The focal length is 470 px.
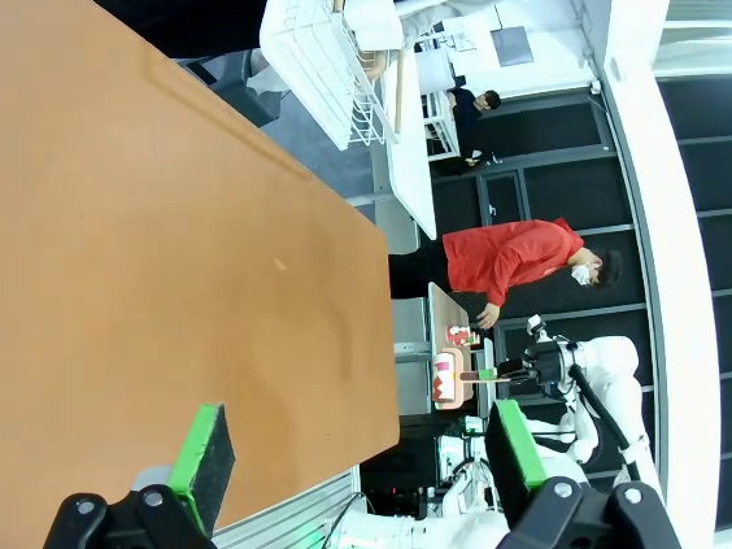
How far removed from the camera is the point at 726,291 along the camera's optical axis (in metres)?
2.626

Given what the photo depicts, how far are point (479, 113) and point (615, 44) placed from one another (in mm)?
1217

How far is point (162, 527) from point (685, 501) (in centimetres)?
356.2

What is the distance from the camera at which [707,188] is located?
9.088ft

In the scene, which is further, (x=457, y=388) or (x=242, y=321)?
(x=457, y=388)

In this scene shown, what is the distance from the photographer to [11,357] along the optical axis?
29.6cm

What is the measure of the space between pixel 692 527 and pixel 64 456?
3.611 m

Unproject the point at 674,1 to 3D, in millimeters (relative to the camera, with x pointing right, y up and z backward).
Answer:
(2310, 2039, -2541)

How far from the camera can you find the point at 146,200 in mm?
479

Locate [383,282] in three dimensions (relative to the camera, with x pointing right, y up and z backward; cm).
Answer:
(4.7, -2.1, -124.5)

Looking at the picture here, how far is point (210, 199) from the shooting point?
594 mm

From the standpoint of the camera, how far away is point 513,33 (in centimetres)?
308.0

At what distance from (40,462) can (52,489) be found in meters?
0.026

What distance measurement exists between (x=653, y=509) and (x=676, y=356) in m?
3.291

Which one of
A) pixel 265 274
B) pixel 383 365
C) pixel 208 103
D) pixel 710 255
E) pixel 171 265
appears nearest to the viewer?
pixel 171 265

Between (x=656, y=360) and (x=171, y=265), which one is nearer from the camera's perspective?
(x=171, y=265)

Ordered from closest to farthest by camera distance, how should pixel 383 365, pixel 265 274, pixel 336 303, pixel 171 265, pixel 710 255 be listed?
pixel 171 265 → pixel 265 274 → pixel 336 303 → pixel 383 365 → pixel 710 255

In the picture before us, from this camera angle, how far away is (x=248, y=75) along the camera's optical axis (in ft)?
5.441

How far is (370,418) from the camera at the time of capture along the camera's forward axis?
1.023 m

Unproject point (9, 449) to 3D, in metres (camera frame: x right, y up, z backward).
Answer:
(-0.279, -0.137, -0.275)

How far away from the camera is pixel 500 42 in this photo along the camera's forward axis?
122.55 inches

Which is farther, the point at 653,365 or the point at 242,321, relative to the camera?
the point at 653,365

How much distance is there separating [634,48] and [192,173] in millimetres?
3526
